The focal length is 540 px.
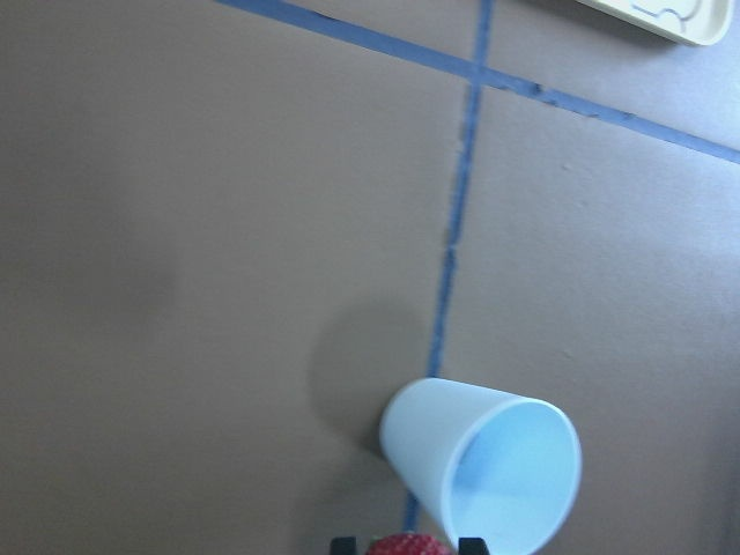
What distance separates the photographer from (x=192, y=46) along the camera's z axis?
24.5 cm

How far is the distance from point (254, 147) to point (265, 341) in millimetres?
96

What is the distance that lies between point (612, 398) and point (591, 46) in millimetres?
240

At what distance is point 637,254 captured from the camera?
0.384 meters

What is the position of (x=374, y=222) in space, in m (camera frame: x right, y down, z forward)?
(0.002, -0.031, 0.291)

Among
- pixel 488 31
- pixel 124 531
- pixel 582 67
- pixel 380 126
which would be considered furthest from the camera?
pixel 582 67

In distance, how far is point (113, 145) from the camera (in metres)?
0.234

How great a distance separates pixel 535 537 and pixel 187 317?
7.62 inches

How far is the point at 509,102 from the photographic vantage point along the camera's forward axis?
1.064 ft

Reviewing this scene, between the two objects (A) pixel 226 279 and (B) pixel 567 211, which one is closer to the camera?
(A) pixel 226 279

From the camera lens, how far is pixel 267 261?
268mm

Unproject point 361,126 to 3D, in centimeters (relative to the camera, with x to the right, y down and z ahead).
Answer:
(-0.5, -8.1, 28.4)

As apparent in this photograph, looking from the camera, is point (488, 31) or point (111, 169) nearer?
point (111, 169)

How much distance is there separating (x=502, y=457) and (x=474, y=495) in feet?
0.082

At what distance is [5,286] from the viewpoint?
221 mm

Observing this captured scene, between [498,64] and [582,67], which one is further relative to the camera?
[582,67]

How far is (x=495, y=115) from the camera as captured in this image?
32.1 centimetres

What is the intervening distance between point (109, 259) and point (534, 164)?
248 millimetres

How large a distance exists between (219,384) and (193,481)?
48mm

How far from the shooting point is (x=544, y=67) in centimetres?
33.4

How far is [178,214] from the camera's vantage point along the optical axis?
24.8cm

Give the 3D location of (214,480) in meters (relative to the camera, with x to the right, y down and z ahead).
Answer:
(-0.077, 0.098, 0.264)

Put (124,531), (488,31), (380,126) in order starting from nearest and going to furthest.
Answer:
(124,531) → (380,126) → (488,31)
